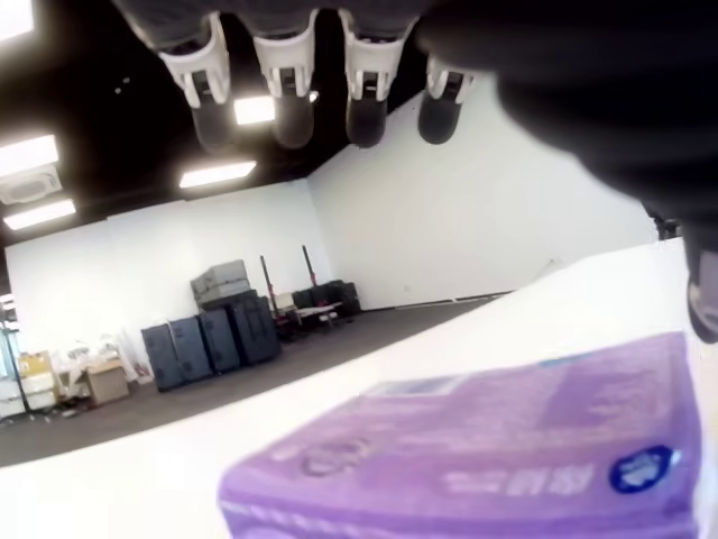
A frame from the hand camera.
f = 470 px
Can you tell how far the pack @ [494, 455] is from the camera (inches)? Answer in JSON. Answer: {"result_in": 3.1}
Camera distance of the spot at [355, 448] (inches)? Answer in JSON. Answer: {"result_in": 4.1}
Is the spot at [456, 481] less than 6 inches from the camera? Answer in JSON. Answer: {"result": true}
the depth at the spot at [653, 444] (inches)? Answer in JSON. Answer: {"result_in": 2.4}
